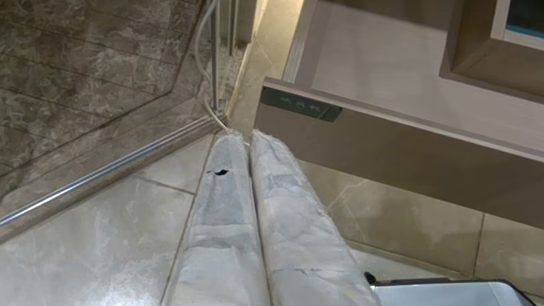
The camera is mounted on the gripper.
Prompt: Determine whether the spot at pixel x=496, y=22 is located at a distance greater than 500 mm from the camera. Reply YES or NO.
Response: YES

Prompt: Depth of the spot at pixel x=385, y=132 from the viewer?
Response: Around 626 mm

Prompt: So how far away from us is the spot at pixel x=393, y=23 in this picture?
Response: Around 855 mm

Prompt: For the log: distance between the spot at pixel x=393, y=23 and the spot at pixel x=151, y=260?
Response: Around 625 mm

